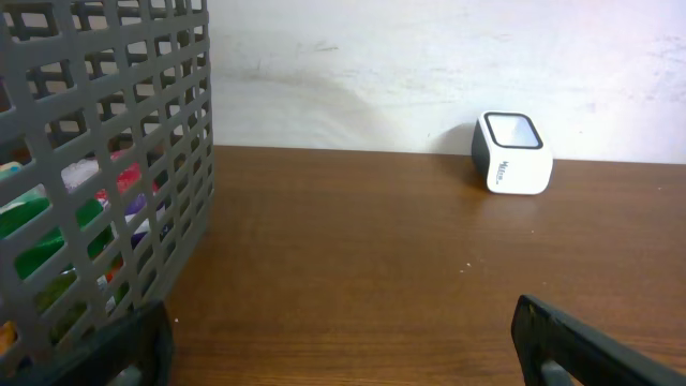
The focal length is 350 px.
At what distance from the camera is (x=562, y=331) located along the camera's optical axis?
0.075 m

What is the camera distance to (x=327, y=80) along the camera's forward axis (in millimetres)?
580

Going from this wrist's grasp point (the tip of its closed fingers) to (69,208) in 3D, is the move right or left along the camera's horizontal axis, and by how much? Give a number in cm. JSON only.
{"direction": "left", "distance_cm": 13.2}

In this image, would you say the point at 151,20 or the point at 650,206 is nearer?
the point at 151,20

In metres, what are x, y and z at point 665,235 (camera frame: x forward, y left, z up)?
(0.437, -0.407, -0.053)

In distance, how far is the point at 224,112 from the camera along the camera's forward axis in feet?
2.010

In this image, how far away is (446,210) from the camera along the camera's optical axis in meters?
0.469

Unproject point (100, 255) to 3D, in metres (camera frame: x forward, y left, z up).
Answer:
(0.193, 0.137, -0.035)

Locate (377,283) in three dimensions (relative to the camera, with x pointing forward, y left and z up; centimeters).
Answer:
(34.8, -3.3, -8.9)

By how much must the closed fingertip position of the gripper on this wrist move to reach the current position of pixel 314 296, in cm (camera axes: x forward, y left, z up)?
(23.5, 2.7, -6.4)

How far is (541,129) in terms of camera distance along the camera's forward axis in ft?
1.993

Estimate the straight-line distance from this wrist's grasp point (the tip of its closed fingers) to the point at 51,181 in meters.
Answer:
0.148

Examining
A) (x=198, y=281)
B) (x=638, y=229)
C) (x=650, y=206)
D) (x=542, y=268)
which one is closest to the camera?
(x=198, y=281)

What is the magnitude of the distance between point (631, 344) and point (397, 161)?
390mm

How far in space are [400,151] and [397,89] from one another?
0.367 feet

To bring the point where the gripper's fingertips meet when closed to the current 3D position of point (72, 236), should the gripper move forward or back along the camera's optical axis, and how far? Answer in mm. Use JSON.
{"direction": "forward", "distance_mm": 75}

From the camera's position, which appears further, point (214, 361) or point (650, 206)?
point (650, 206)

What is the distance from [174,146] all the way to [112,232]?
88 millimetres

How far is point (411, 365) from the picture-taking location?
0.272m

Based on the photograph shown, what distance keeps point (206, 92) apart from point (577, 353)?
1.098 ft

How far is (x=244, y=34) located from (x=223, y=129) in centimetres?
16.9

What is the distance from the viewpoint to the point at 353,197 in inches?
19.26

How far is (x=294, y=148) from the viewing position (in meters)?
0.633

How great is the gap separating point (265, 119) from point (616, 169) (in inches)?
24.52

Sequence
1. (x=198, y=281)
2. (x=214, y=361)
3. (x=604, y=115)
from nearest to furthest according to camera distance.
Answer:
(x=214, y=361), (x=198, y=281), (x=604, y=115)

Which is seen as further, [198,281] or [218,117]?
[218,117]

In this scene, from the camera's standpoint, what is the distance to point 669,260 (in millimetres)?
395
